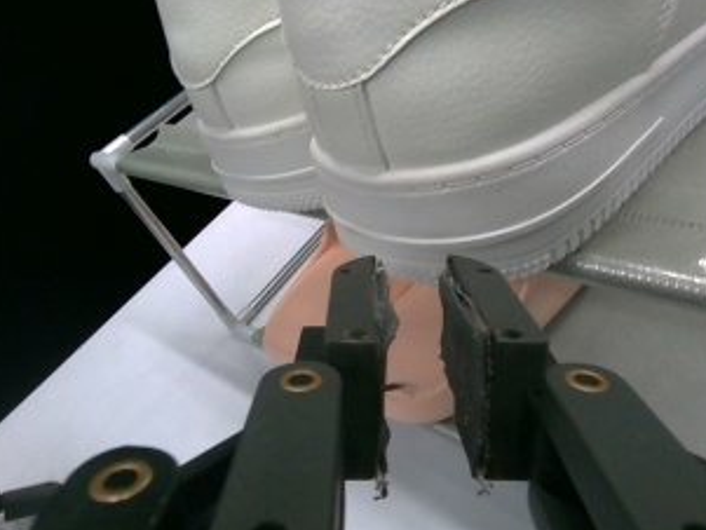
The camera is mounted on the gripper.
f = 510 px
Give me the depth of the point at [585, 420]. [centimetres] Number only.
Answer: 6.4
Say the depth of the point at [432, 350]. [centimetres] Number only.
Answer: 32.5
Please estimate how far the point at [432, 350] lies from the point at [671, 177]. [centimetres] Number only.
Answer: 19.6
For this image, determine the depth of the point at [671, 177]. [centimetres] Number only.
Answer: 15.3
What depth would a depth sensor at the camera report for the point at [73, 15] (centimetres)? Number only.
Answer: 100.1
